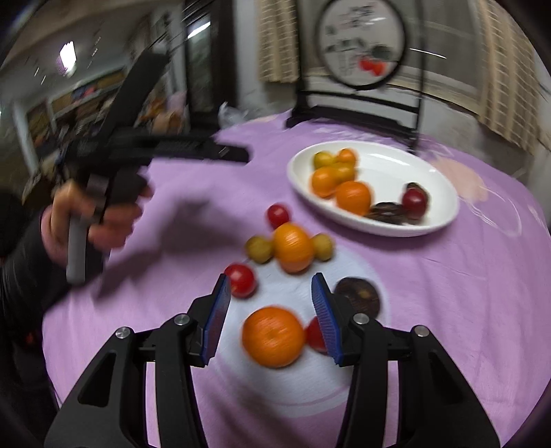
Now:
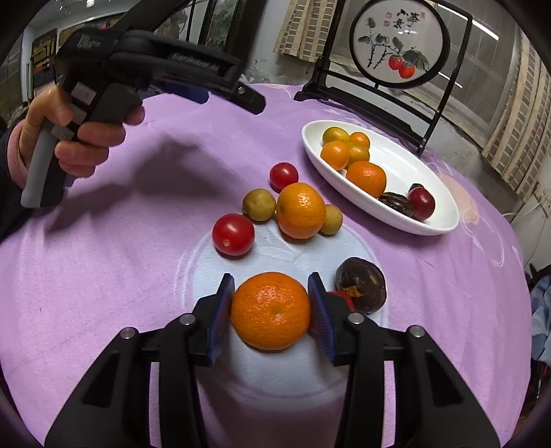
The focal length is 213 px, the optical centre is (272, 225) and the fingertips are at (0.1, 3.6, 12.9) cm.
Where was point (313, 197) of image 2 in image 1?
[297, 235]
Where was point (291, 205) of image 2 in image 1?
[280, 246]
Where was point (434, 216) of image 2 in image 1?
[432, 210]
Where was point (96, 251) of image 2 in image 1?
[135, 309]
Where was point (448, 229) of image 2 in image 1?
[445, 221]
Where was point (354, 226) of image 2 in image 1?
[349, 245]
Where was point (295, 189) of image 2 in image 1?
[281, 231]
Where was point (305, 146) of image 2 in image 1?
[292, 183]
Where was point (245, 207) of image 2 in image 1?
[248, 253]
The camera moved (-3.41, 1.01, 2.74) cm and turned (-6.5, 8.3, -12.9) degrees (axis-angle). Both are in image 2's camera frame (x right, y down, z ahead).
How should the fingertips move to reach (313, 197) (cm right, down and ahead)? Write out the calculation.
Match in image 1: (297, 235)
Lens distortion: small
With the camera's turn undone = (297, 235) rotated by (6.5, -8.3, 12.9) degrees = (266, 213)
Parallax in x = 266 - 313 = -47 px
Pixels from centre = 266 - 272 = -6 px
Depth = (focal length · move right - pixels from centre · move ahead) / parallax = (213 · (-3.41) - (-6) · 2.74) / (-47) = (-726.33 - (-16.44)) / (-47) = -709.89 / (-47) = 15.1 cm
Right of the camera = (x - centre x) · depth / focal length = (313 - 272) · 15.1 / 213 = 2.9 cm
Down from the camera = (y - centre y) · depth / focal length = (197 - 225) · 15.1 / 213 = -2.0 cm
Offset = (right, down, depth) - fingertips = (2.9, -2.0, 15.1) - (0.1, 3.6, 12.9) = (2.8, -5.6, 2.2) cm
Between the fingers? no
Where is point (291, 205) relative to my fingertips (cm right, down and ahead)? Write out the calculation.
Match in image 1: (280, 246)
Lens distortion: small
With the camera's turn undone = (280, 246) rotated by (6.5, -8.3, 12.9) degrees = (247, 220)
Parallax in x = 247 - 291 = -44 px
Pixels from centre = 247 - 272 = -25 px
Depth = (focal length · move right - pixels from centre · move ahead) / parallax = (213 · (-3.41) - (-25) · 2.74) / (-44) = (-726.33 - (-68.5)) / (-44) = -657.83 / (-44) = 15.0 cm
Right of the camera = (x - centre x) · depth / focal length = (291 - 272) · 15.0 / 213 = 1.3 cm
Down from the camera = (y - centre y) · depth / focal length = (205 - 225) · 15.0 / 213 = -1.4 cm
Offset = (right, down, depth) - fingertips = (1.3, -1.4, 15.0) - (0.1, 3.6, 12.9) = (1.2, -5.0, 2.1) cm
Between the fingers? no
